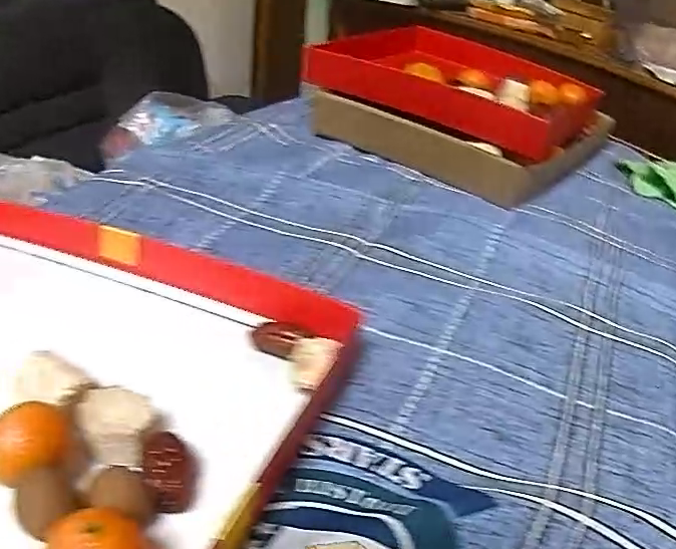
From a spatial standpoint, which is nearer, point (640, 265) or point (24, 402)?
point (24, 402)

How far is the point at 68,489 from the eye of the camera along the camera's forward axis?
0.559 ft

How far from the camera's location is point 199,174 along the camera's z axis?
0.447 metres

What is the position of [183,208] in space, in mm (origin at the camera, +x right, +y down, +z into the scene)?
(-101, -47, 402)

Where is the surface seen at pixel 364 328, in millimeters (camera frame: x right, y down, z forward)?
(13, 27, 309)

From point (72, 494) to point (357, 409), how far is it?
0.126 meters

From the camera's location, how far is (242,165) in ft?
1.538

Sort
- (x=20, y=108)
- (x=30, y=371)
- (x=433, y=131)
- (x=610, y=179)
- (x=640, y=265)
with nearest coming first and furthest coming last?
(x=30, y=371) → (x=640, y=265) → (x=433, y=131) → (x=610, y=179) → (x=20, y=108)

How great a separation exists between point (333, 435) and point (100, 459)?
0.093 meters

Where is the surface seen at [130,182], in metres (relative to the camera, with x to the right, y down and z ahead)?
(-0.146, -0.072, 0.427)

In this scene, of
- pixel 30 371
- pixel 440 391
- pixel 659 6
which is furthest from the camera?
pixel 659 6

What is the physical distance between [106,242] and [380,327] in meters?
0.150

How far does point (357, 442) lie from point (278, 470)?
0.145ft

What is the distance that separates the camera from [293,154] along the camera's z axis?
505 mm

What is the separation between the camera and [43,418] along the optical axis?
181 millimetres

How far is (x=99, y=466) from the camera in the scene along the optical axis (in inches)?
7.82

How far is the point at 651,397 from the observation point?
29.0 cm

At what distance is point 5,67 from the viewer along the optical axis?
101.2 cm

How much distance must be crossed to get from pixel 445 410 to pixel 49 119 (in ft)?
3.579

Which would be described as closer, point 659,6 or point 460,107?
point 460,107

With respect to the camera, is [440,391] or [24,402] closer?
[24,402]

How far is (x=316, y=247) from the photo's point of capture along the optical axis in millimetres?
376

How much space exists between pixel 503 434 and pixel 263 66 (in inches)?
53.94
